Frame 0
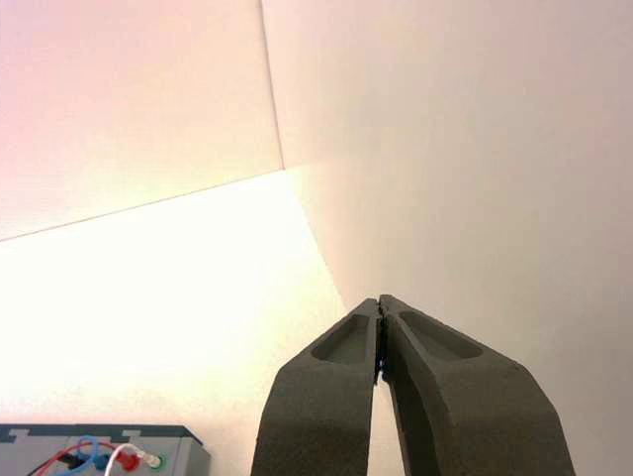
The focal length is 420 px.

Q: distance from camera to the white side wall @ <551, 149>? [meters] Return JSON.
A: {"value_m": 0.171}
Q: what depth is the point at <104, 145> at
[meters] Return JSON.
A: {"value_m": 0.599}
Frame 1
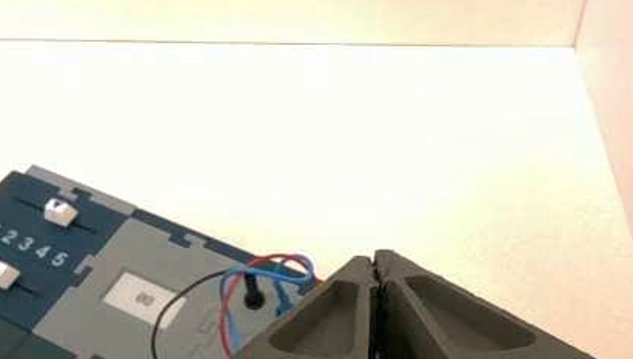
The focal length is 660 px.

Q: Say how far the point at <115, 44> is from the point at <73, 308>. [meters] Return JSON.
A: {"value_m": 0.417}
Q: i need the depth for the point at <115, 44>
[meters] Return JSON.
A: {"value_m": 0.759}
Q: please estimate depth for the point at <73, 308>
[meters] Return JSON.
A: {"value_m": 0.427}
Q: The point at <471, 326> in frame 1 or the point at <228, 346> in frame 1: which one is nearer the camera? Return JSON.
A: {"value": "point at <471, 326> in frame 1"}
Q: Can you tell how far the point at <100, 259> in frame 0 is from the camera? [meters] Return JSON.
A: {"value_m": 0.635}
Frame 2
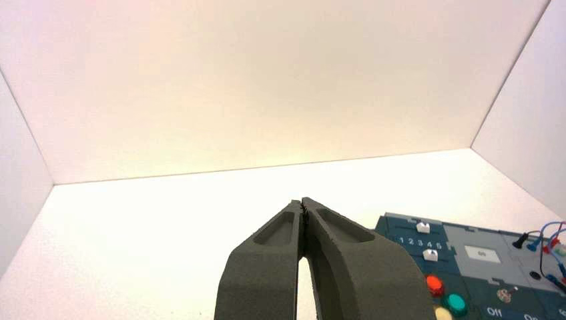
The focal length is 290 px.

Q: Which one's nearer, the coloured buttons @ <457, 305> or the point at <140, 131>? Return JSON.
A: {"value": "coloured buttons @ <457, 305>"}
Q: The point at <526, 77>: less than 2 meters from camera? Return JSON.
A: {"value": true}
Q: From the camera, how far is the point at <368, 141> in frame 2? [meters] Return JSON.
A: {"value_m": 0.777}
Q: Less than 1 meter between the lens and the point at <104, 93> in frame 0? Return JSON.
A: {"value": true}
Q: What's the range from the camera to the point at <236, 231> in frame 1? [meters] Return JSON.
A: {"value_m": 0.569}
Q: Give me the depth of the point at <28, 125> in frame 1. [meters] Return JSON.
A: {"value_m": 0.669}
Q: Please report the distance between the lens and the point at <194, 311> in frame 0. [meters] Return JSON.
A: {"value_m": 0.575}
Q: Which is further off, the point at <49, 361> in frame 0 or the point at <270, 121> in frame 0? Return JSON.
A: {"value": "point at <270, 121> in frame 0"}
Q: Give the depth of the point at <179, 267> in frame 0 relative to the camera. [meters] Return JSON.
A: {"value_m": 0.620}
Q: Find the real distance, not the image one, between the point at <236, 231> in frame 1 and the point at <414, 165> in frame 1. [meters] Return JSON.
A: {"value_m": 0.177}
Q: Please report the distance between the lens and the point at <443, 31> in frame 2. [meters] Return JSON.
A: {"value_m": 0.644}
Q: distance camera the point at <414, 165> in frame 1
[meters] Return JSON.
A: {"value_m": 0.613}
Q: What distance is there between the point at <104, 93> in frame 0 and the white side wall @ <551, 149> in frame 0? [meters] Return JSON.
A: {"value_m": 0.544}
